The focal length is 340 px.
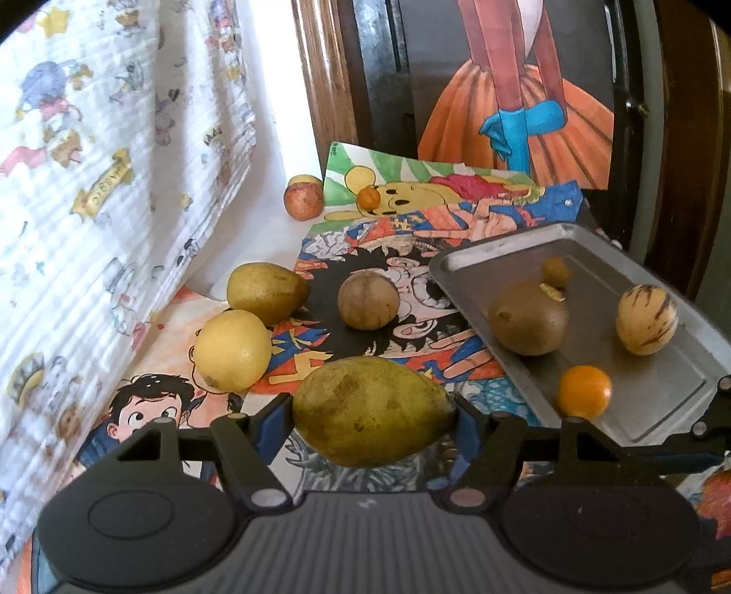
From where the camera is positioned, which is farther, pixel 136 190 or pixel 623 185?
pixel 623 185

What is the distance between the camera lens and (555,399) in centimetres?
19.0

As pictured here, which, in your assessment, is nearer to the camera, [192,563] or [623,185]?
[192,563]

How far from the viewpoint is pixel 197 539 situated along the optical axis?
0.044 m

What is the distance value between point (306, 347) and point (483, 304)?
152mm

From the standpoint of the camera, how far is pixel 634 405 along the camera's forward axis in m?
0.169

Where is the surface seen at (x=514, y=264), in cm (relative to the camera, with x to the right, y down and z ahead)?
(14.8, -5.4, 32.0)

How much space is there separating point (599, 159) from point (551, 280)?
0.810m

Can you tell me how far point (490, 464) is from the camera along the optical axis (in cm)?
7.2

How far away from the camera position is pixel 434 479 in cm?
16.0

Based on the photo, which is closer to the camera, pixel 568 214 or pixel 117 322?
pixel 117 322

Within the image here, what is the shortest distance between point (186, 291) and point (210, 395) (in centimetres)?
14.2

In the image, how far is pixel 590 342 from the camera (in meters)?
0.221

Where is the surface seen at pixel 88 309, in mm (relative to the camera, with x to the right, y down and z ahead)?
(-191, -6, 174)

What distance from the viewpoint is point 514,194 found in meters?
0.386

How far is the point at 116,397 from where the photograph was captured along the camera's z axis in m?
0.218

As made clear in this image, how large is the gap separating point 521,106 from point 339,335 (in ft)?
2.594
